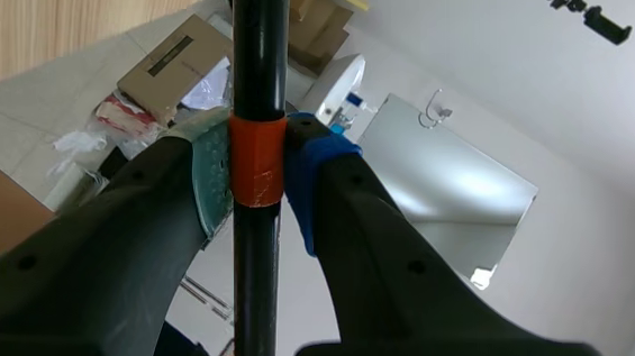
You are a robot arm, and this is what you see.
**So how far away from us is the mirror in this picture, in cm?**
About 225.7 cm

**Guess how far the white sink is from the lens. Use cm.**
About 204.6 cm

